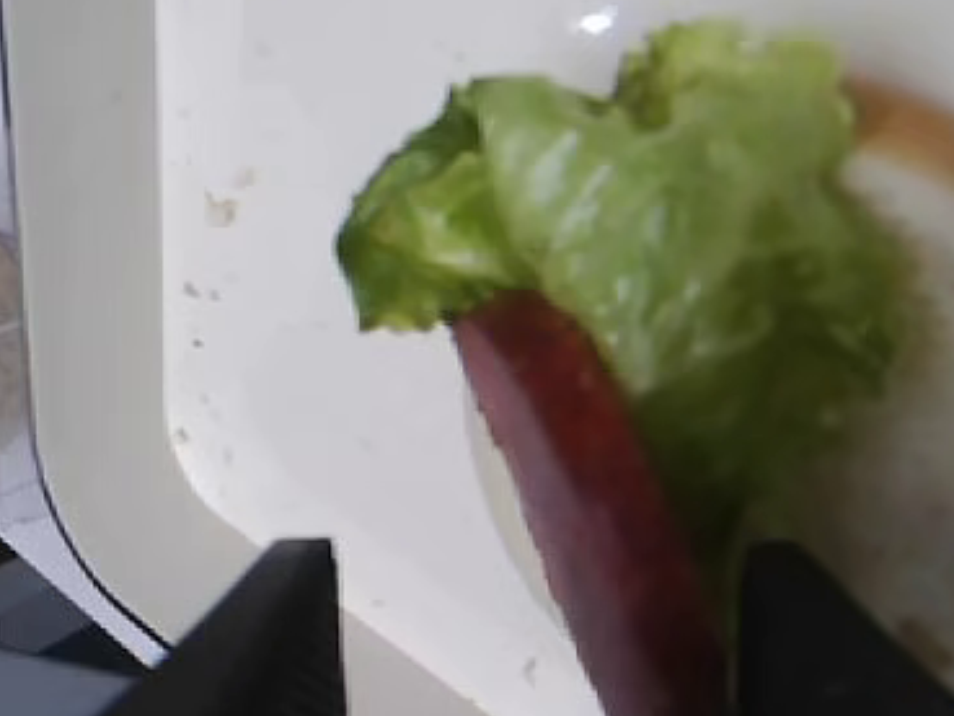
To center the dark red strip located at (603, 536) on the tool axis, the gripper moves 0.2 inches right and 0.4 inches up.
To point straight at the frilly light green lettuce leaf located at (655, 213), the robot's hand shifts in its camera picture up.
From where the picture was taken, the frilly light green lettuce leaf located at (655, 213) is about 4.6 inches away.
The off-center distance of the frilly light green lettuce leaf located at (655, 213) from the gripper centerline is 0.4 inches right.
